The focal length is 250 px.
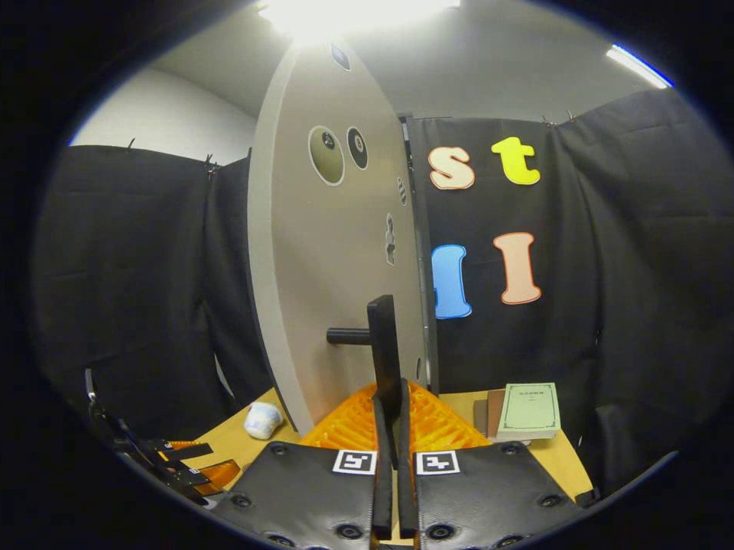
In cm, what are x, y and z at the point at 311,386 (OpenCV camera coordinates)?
(-2.9, 6.3, 10.9)

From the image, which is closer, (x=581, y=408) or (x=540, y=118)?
(x=581, y=408)

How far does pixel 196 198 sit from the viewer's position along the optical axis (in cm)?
100.6

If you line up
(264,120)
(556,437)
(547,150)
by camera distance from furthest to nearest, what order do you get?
(547,150) > (556,437) > (264,120)

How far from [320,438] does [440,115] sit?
4.283 ft

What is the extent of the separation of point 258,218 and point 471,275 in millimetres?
867

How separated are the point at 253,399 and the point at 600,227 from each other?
1.815 m

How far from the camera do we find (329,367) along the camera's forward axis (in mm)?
126

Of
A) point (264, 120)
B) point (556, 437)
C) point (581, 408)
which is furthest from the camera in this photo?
point (581, 408)

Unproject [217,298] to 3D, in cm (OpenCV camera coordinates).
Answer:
(-70.7, 11.7, 99.4)

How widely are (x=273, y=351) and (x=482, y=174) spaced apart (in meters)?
1.041

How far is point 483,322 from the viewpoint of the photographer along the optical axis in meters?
0.835

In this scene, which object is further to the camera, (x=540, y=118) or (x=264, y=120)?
(x=540, y=118)

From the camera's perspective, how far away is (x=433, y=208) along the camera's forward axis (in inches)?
34.01

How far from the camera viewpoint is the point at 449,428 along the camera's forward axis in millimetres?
79

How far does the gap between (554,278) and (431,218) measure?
57.3cm

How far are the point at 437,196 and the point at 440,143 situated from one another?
0.306 m

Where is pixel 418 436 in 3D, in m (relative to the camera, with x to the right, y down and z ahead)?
(0.019, 0.073, 0.076)

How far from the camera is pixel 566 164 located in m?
0.707

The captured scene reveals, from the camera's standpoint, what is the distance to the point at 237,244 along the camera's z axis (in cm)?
99.5

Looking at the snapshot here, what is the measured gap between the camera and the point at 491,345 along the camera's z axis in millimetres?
826

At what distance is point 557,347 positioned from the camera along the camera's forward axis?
721mm

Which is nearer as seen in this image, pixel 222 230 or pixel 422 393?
pixel 422 393
